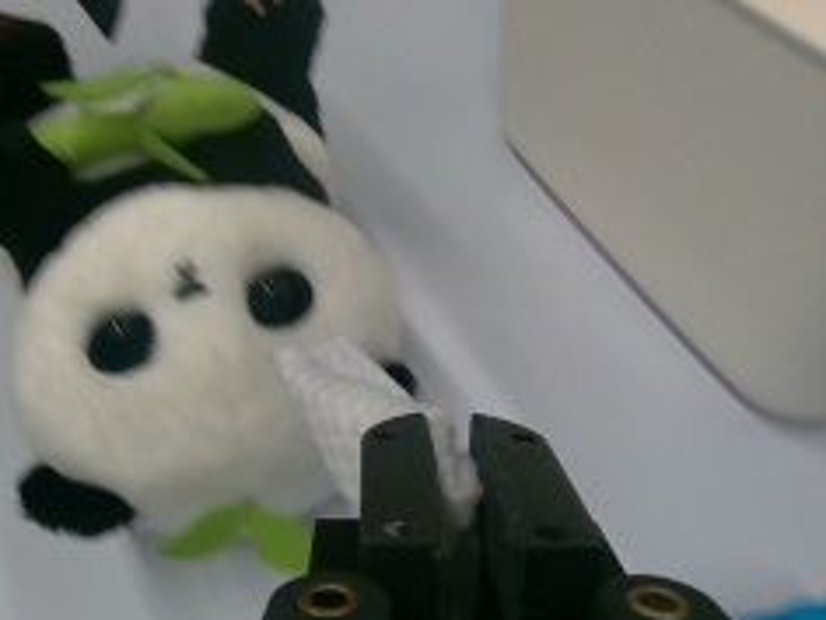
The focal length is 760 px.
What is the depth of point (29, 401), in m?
0.230
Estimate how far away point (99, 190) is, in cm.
27.0
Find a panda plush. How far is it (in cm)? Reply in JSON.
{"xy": [162, 225], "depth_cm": 22.9}
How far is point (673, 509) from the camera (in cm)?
29.1
